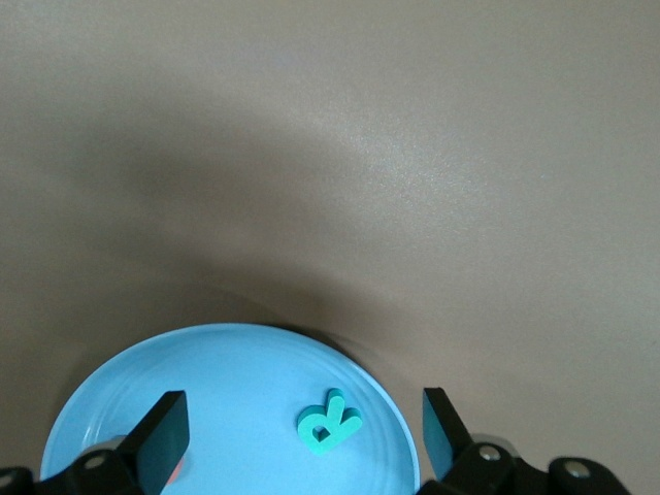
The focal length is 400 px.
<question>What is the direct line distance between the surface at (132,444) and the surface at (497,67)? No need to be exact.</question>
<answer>About 22 cm.</answer>
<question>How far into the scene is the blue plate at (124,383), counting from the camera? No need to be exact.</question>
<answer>About 21 cm.</answer>
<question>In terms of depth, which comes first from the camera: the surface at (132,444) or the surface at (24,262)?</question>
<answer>The surface at (132,444).</answer>
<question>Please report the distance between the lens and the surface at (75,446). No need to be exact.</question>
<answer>About 21 cm.</answer>
